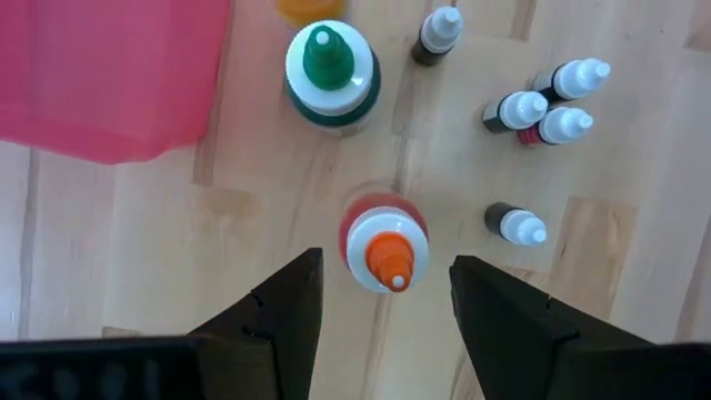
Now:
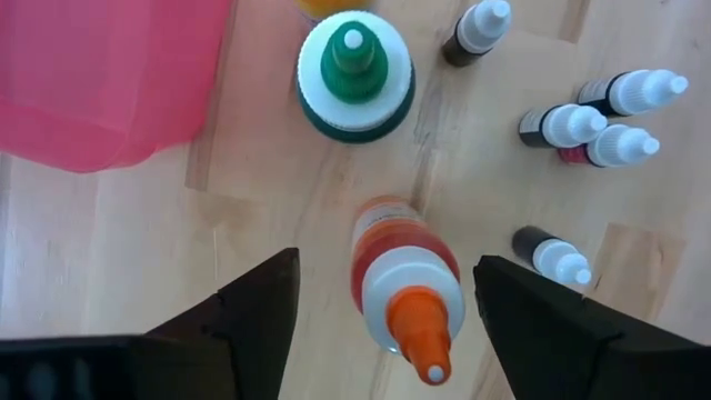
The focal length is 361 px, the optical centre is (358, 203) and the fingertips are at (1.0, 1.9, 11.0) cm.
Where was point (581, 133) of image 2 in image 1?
[529, 115]
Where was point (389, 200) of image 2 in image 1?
[374, 186]
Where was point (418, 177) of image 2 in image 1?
[398, 164]
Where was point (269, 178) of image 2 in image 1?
[267, 172]
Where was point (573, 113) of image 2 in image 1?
[521, 99]
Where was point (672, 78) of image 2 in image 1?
[597, 65]
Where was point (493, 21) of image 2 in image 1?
[447, 25]
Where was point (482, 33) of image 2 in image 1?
[440, 36]
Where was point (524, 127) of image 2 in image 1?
[487, 115]
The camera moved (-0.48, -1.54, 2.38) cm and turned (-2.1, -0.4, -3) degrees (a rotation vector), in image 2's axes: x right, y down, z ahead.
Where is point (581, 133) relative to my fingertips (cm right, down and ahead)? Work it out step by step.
Match in image 1: (529, 115)
Lens distortion: small
Without the rotation = (529, 115) rotated by (2.1, 0.4, 3) degrees = (538, 110)
Parallax in x = 538 - 581 = -43 px
Pixels from centre = 538 - 358 = 180 px
Depth = (focal length * move right - pixels from centre * move ahead) / parallax = (361 * (-0.48) - 180 * 2.38) / (-43) = (-173.28 - 428.4) / (-43) = -601.68 / (-43) = 14.0 cm
Right of the camera: about 8.8 cm
Down from the camera: about -2.7 cm
From the fingertips = (right, down, depth) - fingertips = (8.8, -2.7, 14.0) - (1.0, 1.9, 11.0) = (7.8, -4.6, 3.0) cm
Between the fingers? no
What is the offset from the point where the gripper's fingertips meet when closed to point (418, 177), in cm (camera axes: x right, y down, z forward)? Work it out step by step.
Match in image 1: (398, 164)
Lens distortion: small
Without the rotation = (398, 164) rotated by (2.1, 0.4, 3) degrees = (403, 153)
Parallax in y = 153 - 177 = -24 px
Pixels from centre = 153 - 203 = -50 px
Depth = (focal length * move down - pixels from centre * move ahead) / parallax = (361 * (-1.54) - (-50) * 2.38) / (-24) = (-555.94 - (-119)) / (-24) = -436.94 / (-24) = 18.2 cm
Right of the camera = (x - centre x) * depth / focal length = (418 - 358) * 18.2 / 361 = 3.0 cm
Down from the camera = (y - centre y) * depth / focal length = (177 - 203) * 18.2 / 361 = -1.3 cm
From the fingertips = (right, down, depth) - fingertips = (3.0, -1.3, 18.2) - (1.0, 1.9, 11.0) = (2.0, -3.2, 7.2) cm
Between the fingers? no
